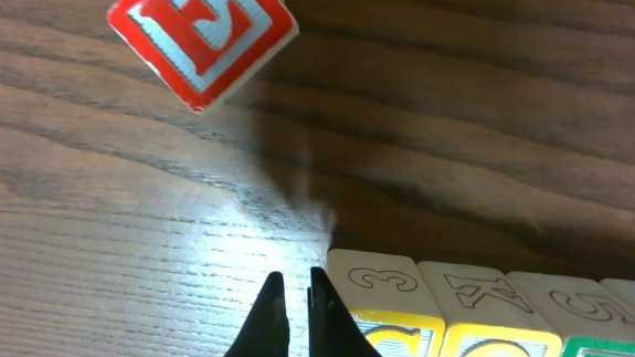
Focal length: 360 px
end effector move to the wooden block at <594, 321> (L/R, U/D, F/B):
right: 3.3 inches; down: 0.3 inches; forward: 0.0 inches
